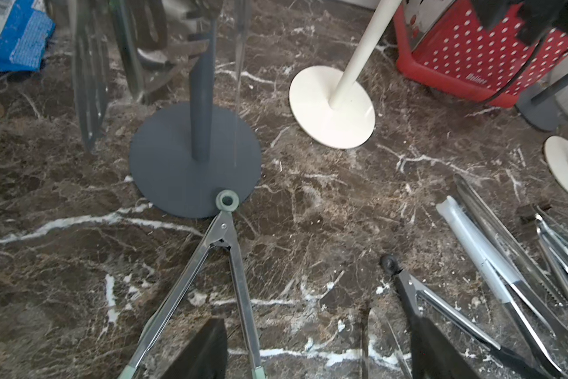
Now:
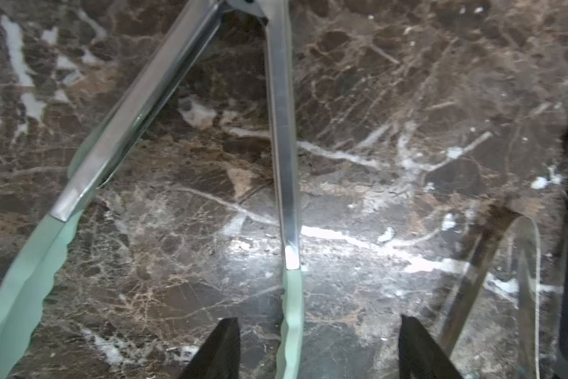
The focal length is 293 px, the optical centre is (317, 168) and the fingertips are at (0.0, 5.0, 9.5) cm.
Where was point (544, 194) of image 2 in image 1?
[384, 295]
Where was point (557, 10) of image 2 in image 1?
[351, 213]
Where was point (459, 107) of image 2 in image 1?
[324, 262]
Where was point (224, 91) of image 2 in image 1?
[210, 283]
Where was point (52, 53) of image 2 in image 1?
[127, 286]
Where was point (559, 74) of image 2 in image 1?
[364, 237]
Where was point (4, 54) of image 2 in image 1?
[103, 292]
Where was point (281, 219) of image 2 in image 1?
[248, 349]
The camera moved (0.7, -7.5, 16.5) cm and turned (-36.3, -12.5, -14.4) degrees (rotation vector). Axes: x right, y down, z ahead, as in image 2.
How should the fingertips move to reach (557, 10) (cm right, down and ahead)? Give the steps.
Same point in image 1: (351, 213)
Lens distortion: small
Without the rotation = (351, 213) rotated by (36.3, 12.5, 14.4) degrees = (439, 32)
Parallax in x = 439 − 557 = -118 px
Pixels from centre = 439 − 317 = 122 px
Depth = (focal length × move right − pixels from centre × move ahead) ÷ parallax = (293 × 0.7 − 122 × 16.5) ÷ (-118) = (205.1 − 2013) ÷ (-118) = -1807.9 ÷ (-118) = 15.3 cm
Right of the camera ≈ 12.6 cm
Down from the camera ≈ -7.8 cm
From the fingertips = (right, down, depth) − fingertips = (12.6, -7.8, 15.3) − (0.0, 5.0, 9.5) = (12.6, -12.8, 5.8) cm
Is that point where the fingertips would close? no
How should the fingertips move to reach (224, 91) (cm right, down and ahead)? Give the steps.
Same point in image 1: (210, 283)
Lens distortion: small
Without the rotation = (210, 283) rotated by (36.3, 12.5, 14.4) degrees = (280, 70)
Parallax in x = 280 − 224 = 56 px
Pixels from centre = 280 − 317 = -37 px
Depth = (focal length × move right − pixels from centre × move ahead) ÷ parallax = (293 × 0.7 − (-37) × 16.5) ÷ 56 = (205.1 − (-610.5)) ÷ 56 = 815.6 ÷ 56 = 14.6 cm
Right of the camera ≈ -4.7 cm
Down from the camera ≈ -3.6 cm
From the fingertips = (right, down, depth) − fingertips = (-4.7, -3.6, 14.6) − (0.0, 5.0, 9.5) = (-4.7, -8.6, 5.1) cm
Is that point where the fingertips would close? no
